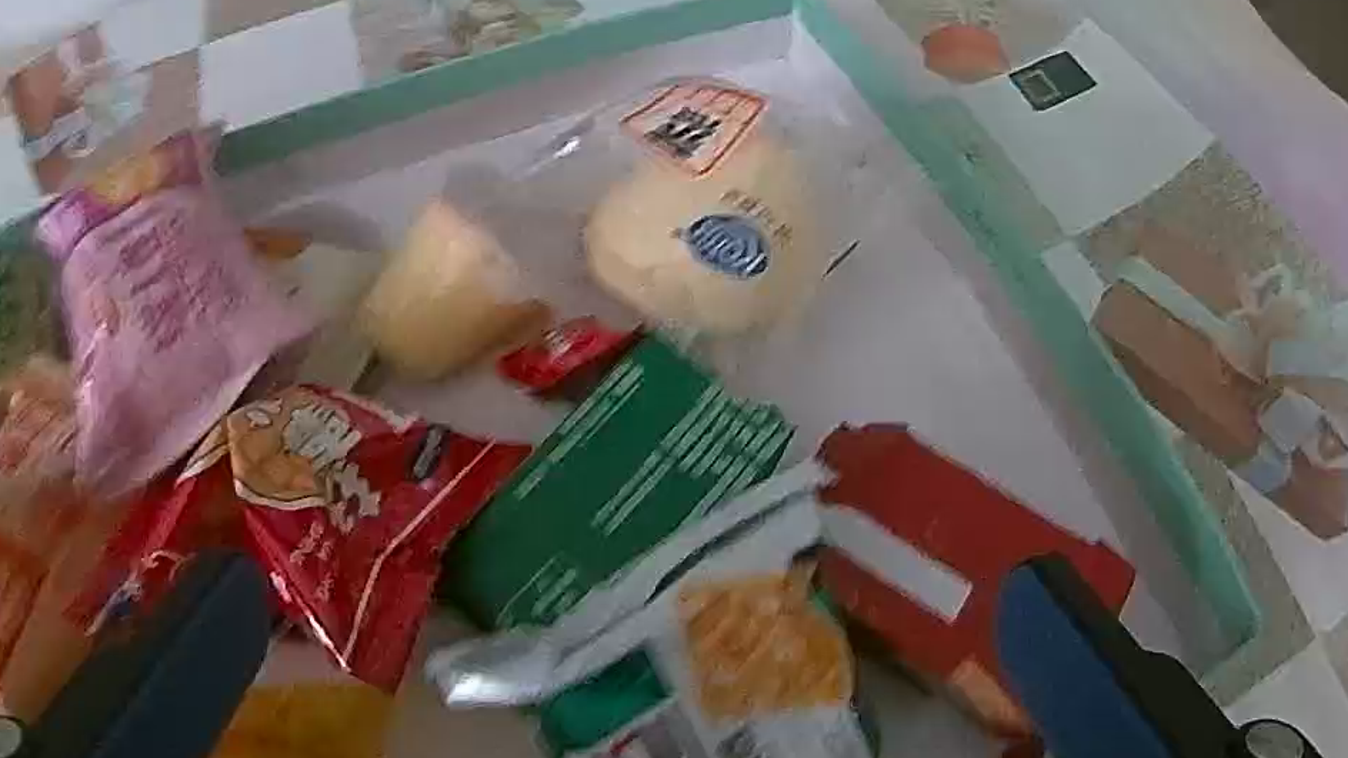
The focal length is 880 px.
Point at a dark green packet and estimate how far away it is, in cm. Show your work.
Position in the image: (627, 491)
Edges: (450, 608), (727, 393)
Span in the image = √((727 − 450)² + (608 − 393)²) = 351 px
Actual span ≈ 7.0 cm
Depth = focal length × actual span ÷ span in the image = 880 × 7.0 ÷ 351 = 17.5 cm
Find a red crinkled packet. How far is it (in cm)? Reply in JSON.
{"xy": [356, 517], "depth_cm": 15.4}
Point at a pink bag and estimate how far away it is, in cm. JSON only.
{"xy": [153, 319], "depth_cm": 17.0}
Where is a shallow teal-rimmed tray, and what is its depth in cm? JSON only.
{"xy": [1027, 314], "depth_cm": 20.1}
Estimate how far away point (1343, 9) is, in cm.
106.4
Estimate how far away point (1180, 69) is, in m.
0.272
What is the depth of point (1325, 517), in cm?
16.3
